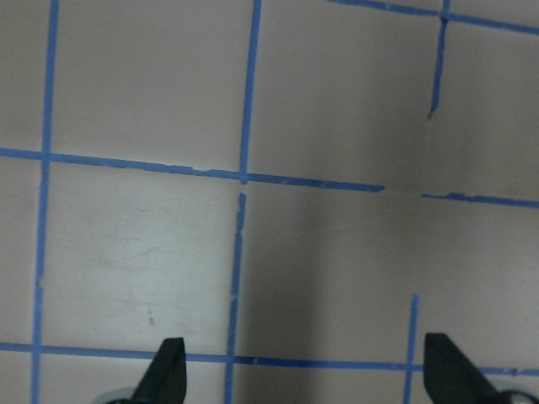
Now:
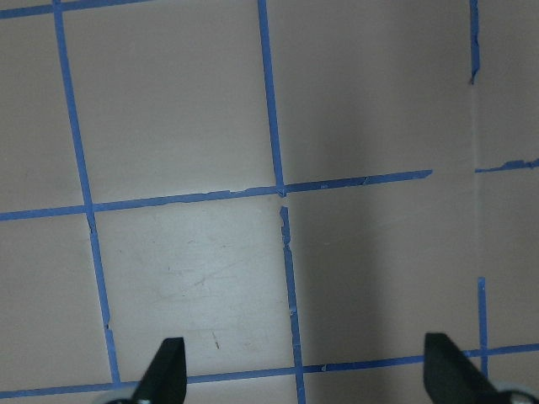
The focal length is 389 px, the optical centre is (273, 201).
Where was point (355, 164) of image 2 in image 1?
[318, 166]
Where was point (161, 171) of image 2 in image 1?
[129, 134]
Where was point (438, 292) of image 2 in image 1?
[373, 302]
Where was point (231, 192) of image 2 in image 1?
[194, 169]
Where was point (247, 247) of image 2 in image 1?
[199, 226]
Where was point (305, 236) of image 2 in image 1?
[258, 225]
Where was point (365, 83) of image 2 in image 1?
[339, 93]
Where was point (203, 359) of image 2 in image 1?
[134, 334]
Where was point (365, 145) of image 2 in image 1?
[330, 150]
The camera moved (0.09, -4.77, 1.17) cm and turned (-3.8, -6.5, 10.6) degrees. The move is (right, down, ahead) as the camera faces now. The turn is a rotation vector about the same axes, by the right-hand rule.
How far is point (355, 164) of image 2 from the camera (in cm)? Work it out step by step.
Match in image 1: (318, 166)
Lens distortion: small
With the camera's turn undone = (318, 166) rotated by (3.8, 6.5, -10.6) degrees = (354, 127)
Parallax in y = 127 - 164 = -37 px
Pixels from centre = 127 - 201 = -74 px
Depth = (focal length * move down - pixels from centre * move ahead) / parallax = (389 * (-4.77) - (-74) * 1.17) / (-37) = (-1855.53 - (-86.58)) / (-37) = -1768.95 / (-37) = 47.8 cm
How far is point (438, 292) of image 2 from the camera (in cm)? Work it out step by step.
Match in image 1: (373, 302)
Lens distortion: small
With the camera's turn undone = (373, 302) rotated by (3.8, 6.5, -10.6) degrees = (435, 254)
Parallax in y = 254 - 292 = -38 px
Pixels from centre = 254 - 201 = 53 px
Depth = (focal length * move down - pixels from centre * move ahead) / parallax = (389 * (-4.77) - 53 * 1.17) / (-38) = (-1855.53 - 62.01) / (-38) = -1917.54 / (-38) = 50.5 cm
